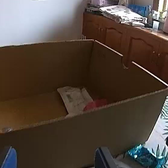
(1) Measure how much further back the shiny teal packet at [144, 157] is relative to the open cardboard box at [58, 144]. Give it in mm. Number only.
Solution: 90
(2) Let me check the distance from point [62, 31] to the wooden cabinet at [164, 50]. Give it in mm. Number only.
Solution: 1294
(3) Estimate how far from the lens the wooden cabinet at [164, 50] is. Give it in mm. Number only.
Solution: 1408
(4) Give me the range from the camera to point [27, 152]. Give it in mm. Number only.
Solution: 180
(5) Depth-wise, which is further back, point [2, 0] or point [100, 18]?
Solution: point [100, 18]
